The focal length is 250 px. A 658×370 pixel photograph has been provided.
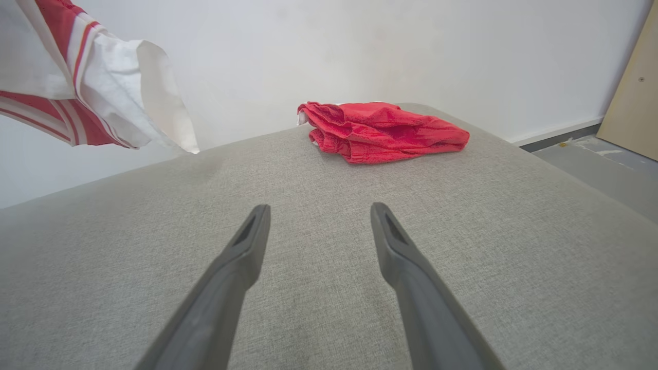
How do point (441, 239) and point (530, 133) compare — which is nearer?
point (441, 239)

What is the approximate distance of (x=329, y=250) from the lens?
203 millimetres

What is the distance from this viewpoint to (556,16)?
596 mm

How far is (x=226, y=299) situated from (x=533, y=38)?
891mm

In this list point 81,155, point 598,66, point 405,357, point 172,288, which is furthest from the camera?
point 598,66

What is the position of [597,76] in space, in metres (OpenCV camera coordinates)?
(0.816, -0.393, 0.723)

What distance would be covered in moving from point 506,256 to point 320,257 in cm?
13.7

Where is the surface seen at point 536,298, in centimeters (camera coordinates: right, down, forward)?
(12.9, 5.9, 15.4)

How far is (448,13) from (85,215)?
2.463 ft

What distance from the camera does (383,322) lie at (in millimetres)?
155

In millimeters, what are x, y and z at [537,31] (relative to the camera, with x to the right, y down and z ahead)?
(521, -439, 607)

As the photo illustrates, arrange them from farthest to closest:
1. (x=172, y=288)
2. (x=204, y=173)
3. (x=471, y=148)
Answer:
(x=204, y=173)
(x=471, y=148)
(x=172, y=288)

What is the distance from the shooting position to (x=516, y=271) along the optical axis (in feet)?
0.556

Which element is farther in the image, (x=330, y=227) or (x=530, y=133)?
(x=530, y=133)

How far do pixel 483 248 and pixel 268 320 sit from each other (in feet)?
0.536

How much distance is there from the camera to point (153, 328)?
171 mm

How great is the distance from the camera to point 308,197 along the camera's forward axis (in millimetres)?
256

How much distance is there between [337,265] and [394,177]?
0.122 metres

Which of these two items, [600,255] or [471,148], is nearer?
[600,255]

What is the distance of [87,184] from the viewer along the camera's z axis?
379 mm

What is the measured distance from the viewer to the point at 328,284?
17.9 centimetres

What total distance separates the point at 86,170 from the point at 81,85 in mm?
438

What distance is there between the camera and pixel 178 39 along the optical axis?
1.511 feet
